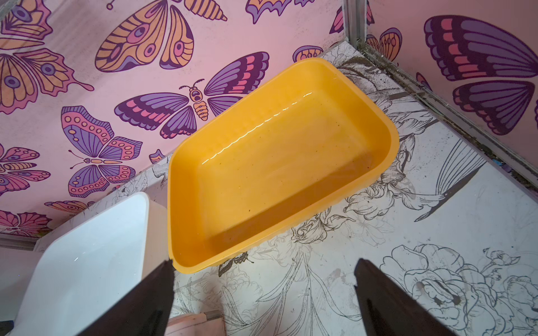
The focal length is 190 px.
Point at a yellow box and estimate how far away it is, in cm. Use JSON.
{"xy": [276, 163], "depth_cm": 35.6}
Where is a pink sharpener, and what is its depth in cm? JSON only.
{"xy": [195, 324], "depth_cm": 23.2}
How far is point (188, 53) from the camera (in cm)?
39.8
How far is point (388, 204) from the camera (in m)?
0.255
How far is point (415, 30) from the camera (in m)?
0.310
